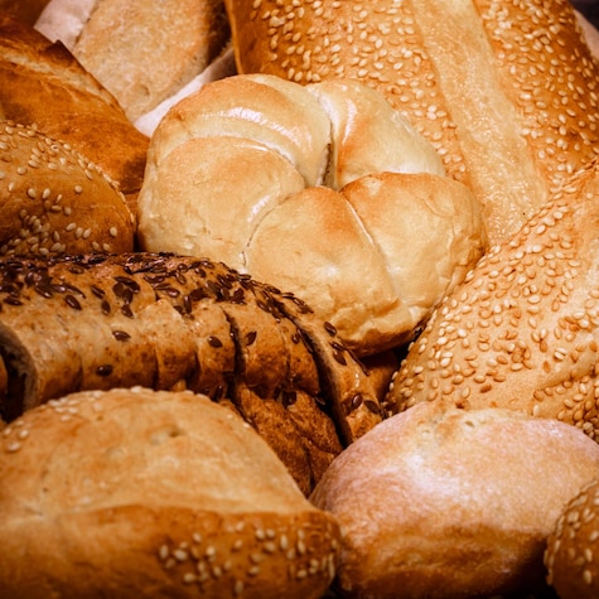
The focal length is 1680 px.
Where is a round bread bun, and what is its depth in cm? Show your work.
Pixel: (312, 201)
Endpoints: (155, 133), (468, 269)
Apparent size = √((468 - 155)² + (269 - 133)²) = 341 px
True size ≈ 10.0 cm
Depth = focal length × true size / apparent size = 1680 × 10.0 / 341 = 49.3 cm
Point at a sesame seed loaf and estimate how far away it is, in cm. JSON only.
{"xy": [420, 8], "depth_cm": 56.9}
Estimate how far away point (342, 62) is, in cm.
56.0
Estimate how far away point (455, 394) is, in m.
0.480
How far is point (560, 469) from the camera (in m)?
0.426
